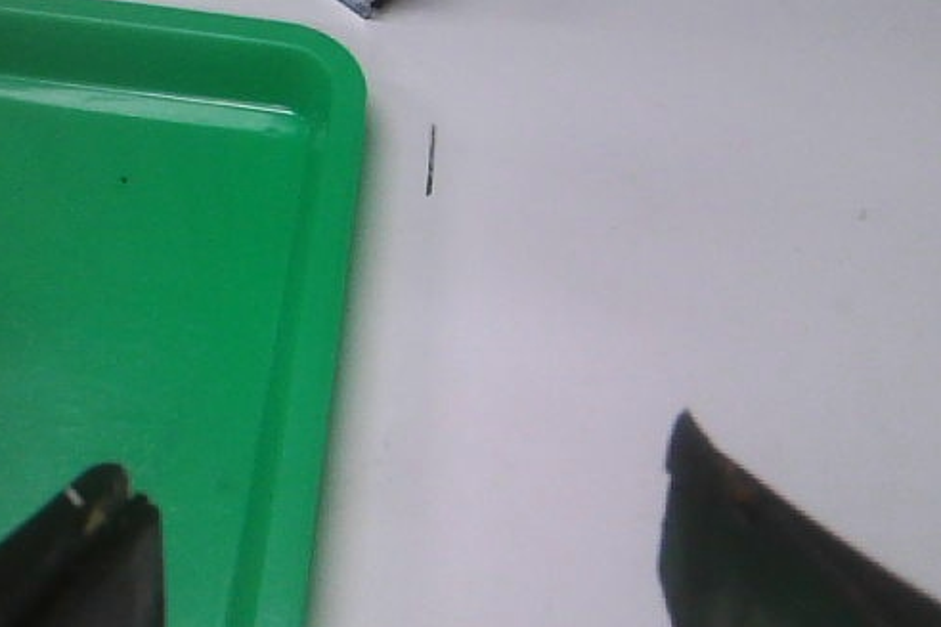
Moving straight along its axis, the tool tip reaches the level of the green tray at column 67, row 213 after 10.1 inches.
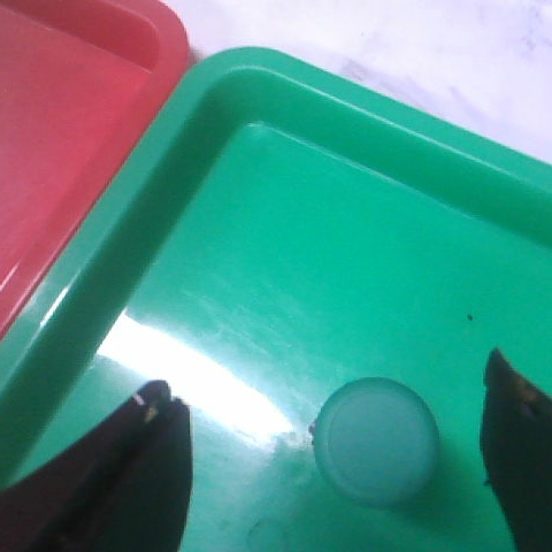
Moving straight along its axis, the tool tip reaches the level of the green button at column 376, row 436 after 1.7 inches.
